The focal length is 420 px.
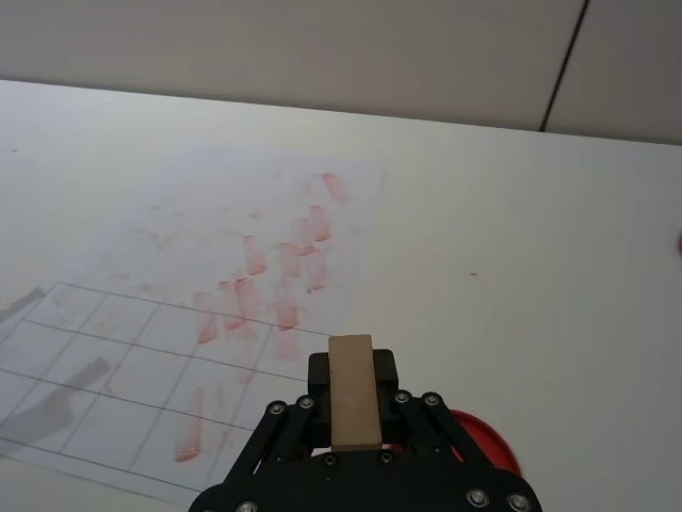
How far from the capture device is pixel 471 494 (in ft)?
0.324

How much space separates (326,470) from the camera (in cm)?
10.8

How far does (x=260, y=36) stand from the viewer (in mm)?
417

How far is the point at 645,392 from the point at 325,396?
0.198m

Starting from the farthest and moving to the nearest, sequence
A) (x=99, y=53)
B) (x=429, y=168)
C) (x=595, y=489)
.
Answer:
(x=99, y=53)
(x=429, y=168)
(x=595, y=489)

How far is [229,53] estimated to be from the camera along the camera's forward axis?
43.7 cm

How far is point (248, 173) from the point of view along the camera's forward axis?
37.7 centimetres

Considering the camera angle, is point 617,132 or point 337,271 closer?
point 337,271

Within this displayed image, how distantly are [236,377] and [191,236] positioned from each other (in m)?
0.130

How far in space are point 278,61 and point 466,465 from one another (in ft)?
1.390

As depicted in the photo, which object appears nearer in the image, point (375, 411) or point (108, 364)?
point (375, 411)

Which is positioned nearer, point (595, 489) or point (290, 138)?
point (595, 489)

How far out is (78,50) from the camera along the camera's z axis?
466mm

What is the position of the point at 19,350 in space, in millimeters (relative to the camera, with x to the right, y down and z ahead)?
(-196, 58, 255)

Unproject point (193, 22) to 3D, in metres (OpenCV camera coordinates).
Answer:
(-0.148, -0.236, 0.421)

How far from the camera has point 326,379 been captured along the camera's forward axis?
15.6 cm

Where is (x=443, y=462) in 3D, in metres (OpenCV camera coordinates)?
(0.027, 0.054, 0.108)

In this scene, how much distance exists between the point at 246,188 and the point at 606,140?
346 millimetres

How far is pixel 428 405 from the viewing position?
144 mm

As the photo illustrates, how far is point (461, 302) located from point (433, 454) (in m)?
0.168

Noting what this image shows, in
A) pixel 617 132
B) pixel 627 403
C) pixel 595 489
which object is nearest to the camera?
pixel 595 489

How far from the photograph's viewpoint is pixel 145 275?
0.297 metres

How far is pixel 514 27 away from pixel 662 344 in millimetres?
281
